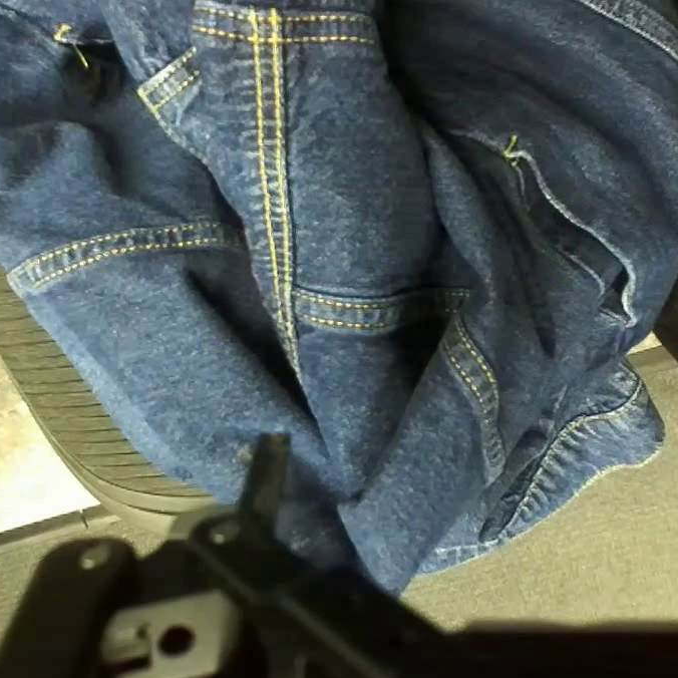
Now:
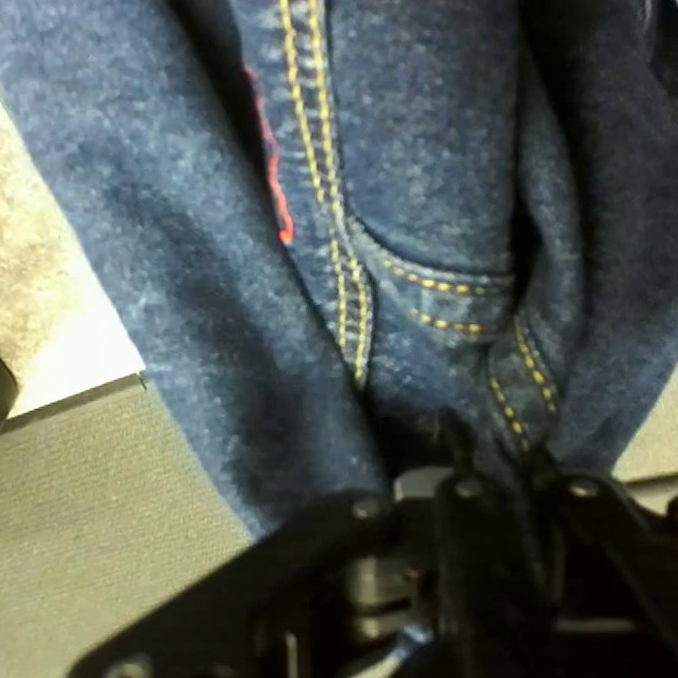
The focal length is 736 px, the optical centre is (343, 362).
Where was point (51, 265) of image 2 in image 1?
[4, 404]
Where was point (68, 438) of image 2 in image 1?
[3, 571]
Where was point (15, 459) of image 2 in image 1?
out of view
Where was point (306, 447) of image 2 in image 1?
out of view
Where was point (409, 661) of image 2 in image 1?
on the gripper
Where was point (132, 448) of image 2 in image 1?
hidden
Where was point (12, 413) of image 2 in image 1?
out of view
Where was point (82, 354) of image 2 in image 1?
[26, 489]
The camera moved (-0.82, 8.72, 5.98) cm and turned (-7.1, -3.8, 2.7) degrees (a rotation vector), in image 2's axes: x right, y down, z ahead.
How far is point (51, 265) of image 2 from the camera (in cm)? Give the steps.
Same point in image 1: (4, 404)
Lens distortion: small
With the camera's turn undone = (4, 404) rotated by (7.1, 3.8, -2.7) degrees = (62, 327)
Disparity in y = 327 - 265 = 62 px
Pixels from centre = 327 - 362 = -35 px
Depth = (focal length · move down - pixels from centre · move ahead) / disparity = (736 · 8.72 - (-35) · 5.98) / 62 = (6417.92 - (-209.3)) / 62 = 6627.22 / 62 = 106.9 cm
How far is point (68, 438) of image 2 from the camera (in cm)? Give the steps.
Same point in image 1: (3, 571)
Lens distortion: small
With the camera's turn undone = (3, 571) rotated by (7.1, 3.8, -2.7) degrees = (76, 485)
Disparity in y = 485 - 438 = 47 px
Pixels from centre = 485 - 362 = 123 px
Depth = (focal length · move down - pixels from centre · move ahead) / disparity = (736 · 8.72 - 123 · 5.98) / 47 = (6417.92 - 735.54) / 47 = 5682.38 / 47 = 120.9 cm
